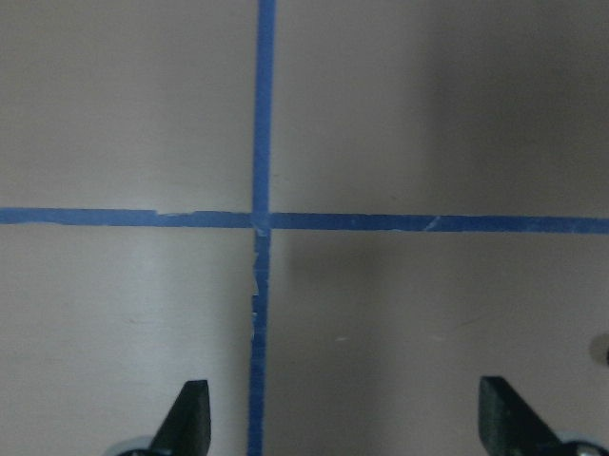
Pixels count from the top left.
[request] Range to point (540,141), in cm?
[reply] Roughly 26.4 cm.
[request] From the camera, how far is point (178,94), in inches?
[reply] Roughly 10.2 in.
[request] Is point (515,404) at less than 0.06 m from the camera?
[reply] No.
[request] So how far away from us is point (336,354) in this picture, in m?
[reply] Roughly 0.278 m.
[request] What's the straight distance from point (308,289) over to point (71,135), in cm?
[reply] Roughly 16.8 cm.
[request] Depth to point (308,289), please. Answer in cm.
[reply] Roughly 27.3 cm.
